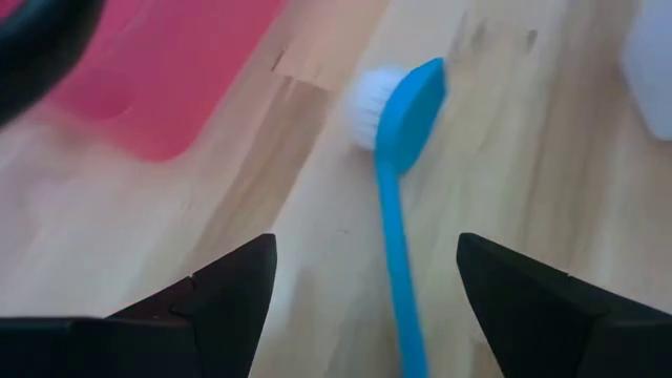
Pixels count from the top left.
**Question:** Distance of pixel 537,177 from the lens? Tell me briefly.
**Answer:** Looks like 14.9 cm.

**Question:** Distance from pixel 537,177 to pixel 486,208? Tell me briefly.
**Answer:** About 2.8 cm.

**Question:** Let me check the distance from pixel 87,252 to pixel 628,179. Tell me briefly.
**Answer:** Roughly 23.3 cm.

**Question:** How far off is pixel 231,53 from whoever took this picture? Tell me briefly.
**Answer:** Roughly 17.6 cm from the viewpoint.

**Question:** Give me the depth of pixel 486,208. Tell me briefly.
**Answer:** 14.4 cm or so.

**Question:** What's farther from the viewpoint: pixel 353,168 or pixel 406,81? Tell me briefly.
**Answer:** I'd go with pixel 353,168.

